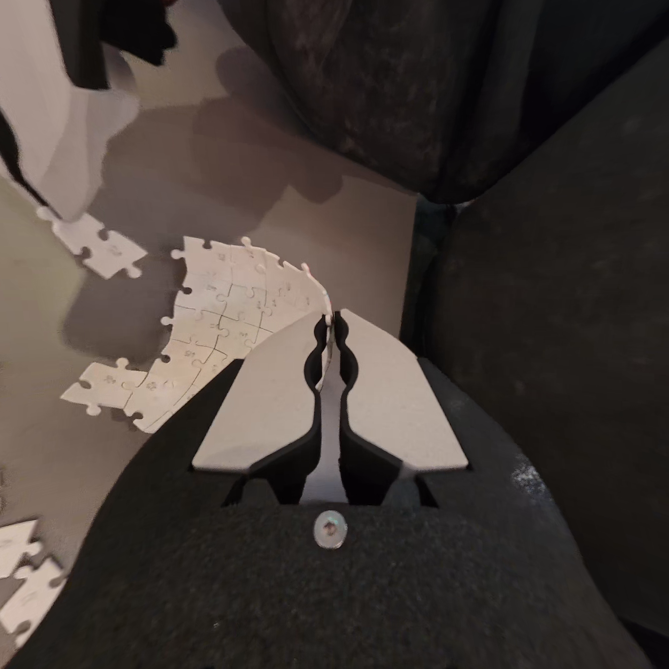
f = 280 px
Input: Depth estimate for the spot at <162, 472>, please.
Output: 6.2 centimeters.
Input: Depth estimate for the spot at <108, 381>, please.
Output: 15.1 centimeters.
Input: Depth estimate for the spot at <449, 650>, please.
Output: 3.7 centimeters.
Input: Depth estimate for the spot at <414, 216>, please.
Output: 31.3 centimeters.
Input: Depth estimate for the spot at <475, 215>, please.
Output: 27.0 centimeters.
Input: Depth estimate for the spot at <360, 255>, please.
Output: 27.4 centimeters.
